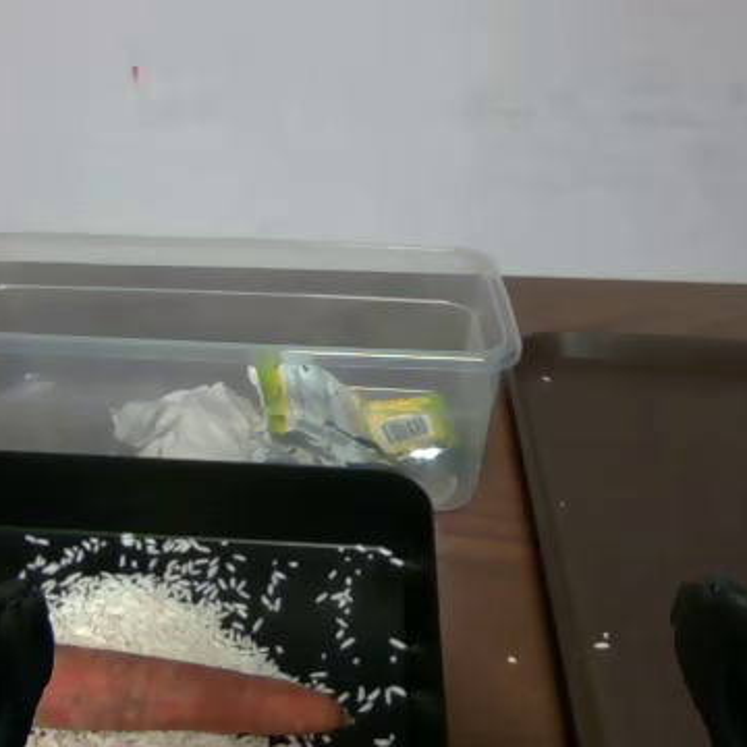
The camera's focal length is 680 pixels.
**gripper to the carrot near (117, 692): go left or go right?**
left

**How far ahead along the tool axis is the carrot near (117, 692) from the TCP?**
3.5 in

